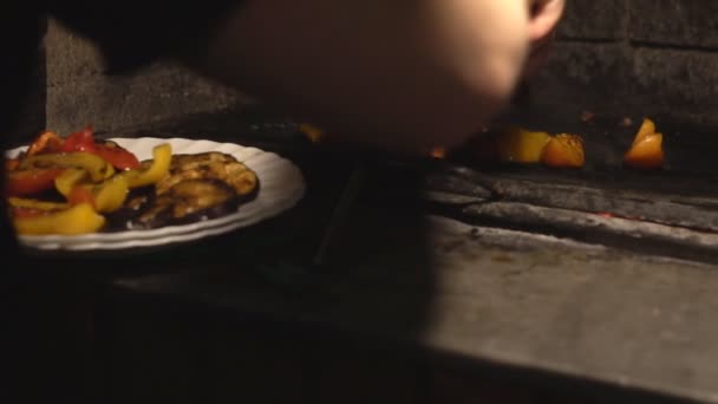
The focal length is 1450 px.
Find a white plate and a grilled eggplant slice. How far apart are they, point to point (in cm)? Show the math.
White plate: pixel (250, 213), depth ~ 123.9 cm
Grilled eggplant slice: pixel (189, 193), depth ~ 126.0 cm
Offset in the image plane ~ 5.8 cm
Depth offset = 126.0 - 123.9 = 2.1 cm
Total distance = sqrt(offset in the image plane**2 + depth offset**2) = sqrt(5.8**2 + 2.1**2) = 6.2 cm
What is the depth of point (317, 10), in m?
0.88
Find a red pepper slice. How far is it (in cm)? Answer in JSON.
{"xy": [100, 150], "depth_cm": 139.4}
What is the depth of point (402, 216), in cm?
139.9
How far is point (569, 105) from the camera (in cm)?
185.9
